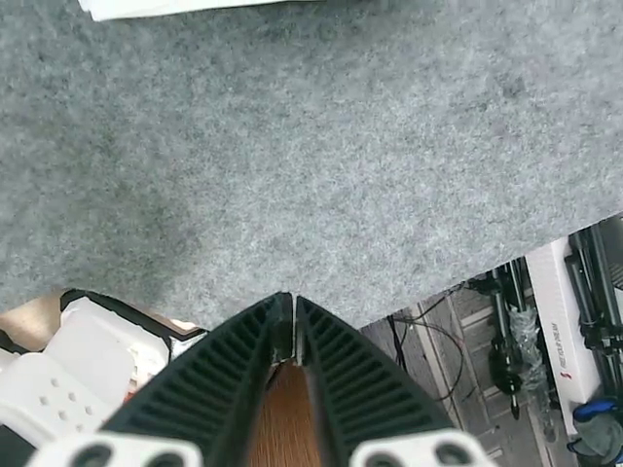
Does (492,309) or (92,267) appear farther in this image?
(492,309)

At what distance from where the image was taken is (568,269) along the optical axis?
999 mm

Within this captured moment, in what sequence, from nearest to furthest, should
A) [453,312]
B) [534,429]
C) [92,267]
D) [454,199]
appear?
[92,267] → [454,199] → [453,312] → [534,429]

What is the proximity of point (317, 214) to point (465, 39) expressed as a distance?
0.401 feet

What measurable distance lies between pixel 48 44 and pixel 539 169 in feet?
0.880

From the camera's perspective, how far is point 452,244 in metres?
0.270

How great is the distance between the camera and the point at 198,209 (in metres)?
0.234

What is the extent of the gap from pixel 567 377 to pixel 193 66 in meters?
1.225

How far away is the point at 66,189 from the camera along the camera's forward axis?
0.719 ft

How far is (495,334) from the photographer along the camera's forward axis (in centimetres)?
121.1

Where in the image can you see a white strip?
(164, 7)

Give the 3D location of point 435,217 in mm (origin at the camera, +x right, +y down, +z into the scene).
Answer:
(68, -10, 262)

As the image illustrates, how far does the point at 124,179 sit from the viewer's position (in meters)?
0.223

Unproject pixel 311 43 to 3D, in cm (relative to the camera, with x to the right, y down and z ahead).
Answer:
(-0.5, -9.6, 22.1)

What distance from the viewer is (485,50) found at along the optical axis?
23.8 centimetres

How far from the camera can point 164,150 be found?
22.2cm

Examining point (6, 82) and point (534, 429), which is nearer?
point (6, 82)

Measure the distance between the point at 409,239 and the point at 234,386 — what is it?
18.6cm
